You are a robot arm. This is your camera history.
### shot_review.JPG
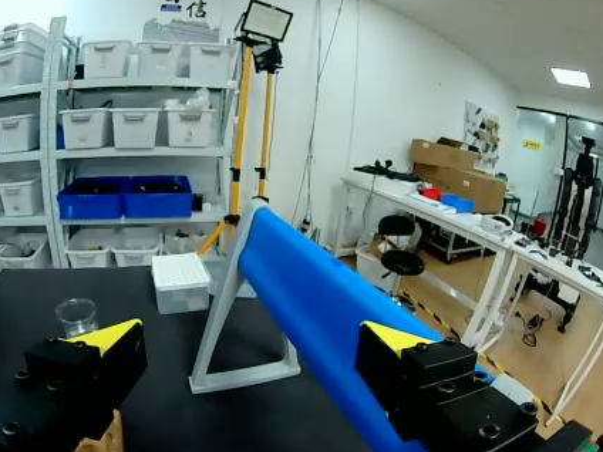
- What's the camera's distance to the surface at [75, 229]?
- 1.68 m
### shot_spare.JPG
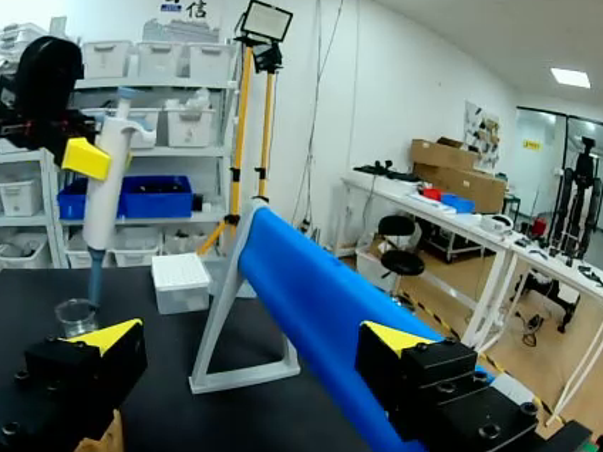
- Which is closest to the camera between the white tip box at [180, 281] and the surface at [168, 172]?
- the white tip box at [180, 281]
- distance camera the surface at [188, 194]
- 1.64 m
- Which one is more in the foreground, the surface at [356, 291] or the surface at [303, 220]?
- the surface at [356, 291]
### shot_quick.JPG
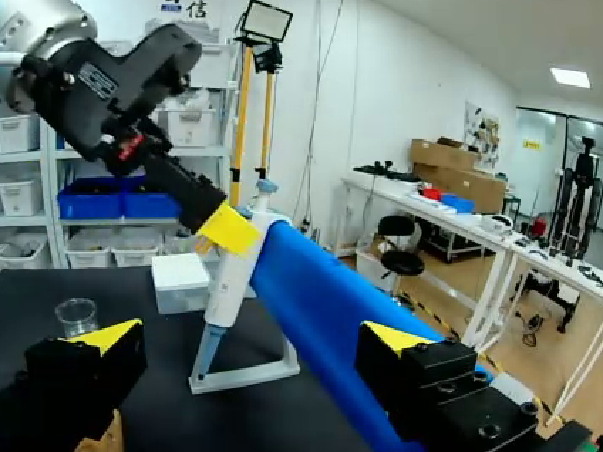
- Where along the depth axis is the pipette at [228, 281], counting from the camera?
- 0.26 m
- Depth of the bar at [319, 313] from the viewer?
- 0.19 m
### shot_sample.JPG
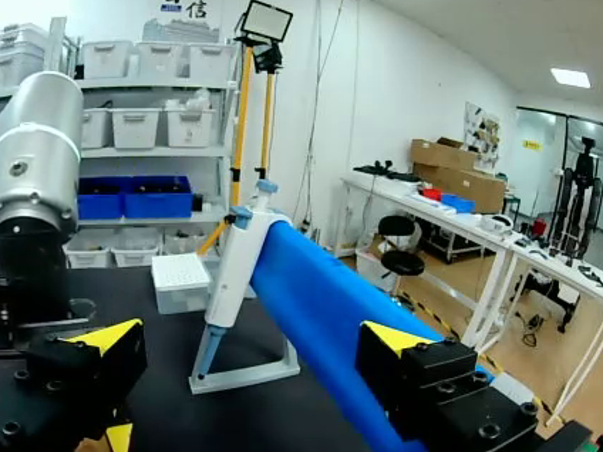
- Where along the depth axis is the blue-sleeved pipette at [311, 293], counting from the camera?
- 0.20 m
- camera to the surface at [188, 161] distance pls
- 2.15 m
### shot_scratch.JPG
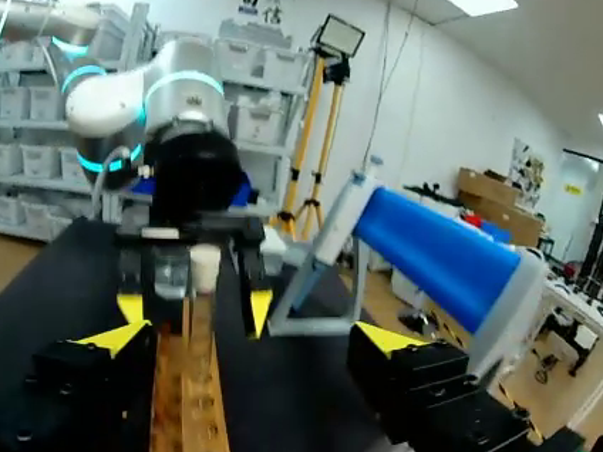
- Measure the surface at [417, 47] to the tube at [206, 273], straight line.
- 3.18 m
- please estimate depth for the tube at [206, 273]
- 0.20 m
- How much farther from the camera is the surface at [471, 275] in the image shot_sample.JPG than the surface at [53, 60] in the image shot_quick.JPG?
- 2.58 m
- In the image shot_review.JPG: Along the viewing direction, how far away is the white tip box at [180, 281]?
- 0.51 m
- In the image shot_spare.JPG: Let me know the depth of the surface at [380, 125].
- 2.91 m
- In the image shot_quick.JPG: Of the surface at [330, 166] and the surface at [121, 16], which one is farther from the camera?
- the surface at [330, 166]
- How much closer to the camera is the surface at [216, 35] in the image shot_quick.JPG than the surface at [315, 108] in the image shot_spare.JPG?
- 0.60 m
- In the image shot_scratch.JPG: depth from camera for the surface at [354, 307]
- 0.50 m
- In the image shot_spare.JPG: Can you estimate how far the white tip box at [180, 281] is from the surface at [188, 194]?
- 1.24 m
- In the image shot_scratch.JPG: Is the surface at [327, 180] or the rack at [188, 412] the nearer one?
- the rack at [188, 412]
